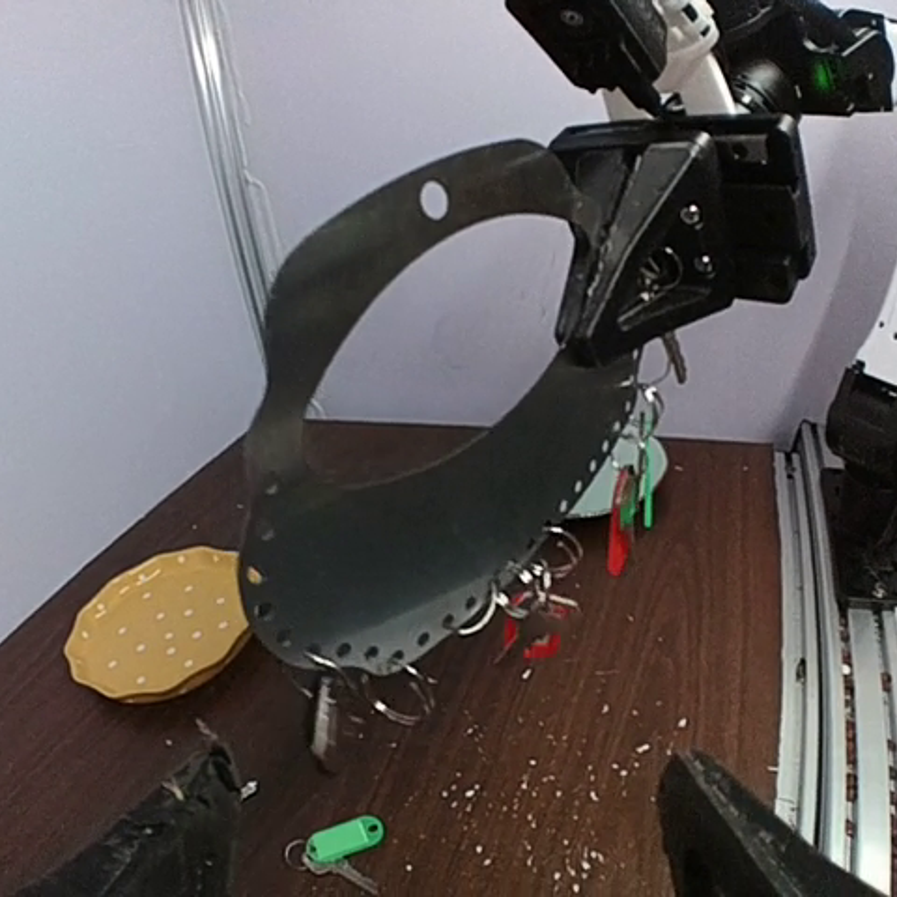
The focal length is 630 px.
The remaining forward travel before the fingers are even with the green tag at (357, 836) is fourteen centimetres.
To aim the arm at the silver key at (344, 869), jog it six centimetres to the left and twenty-six centimetres down.
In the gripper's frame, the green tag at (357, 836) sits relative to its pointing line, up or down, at twenty-five centimetres down.
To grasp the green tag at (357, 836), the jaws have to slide left.
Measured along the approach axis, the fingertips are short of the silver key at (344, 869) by twelve centimetres.
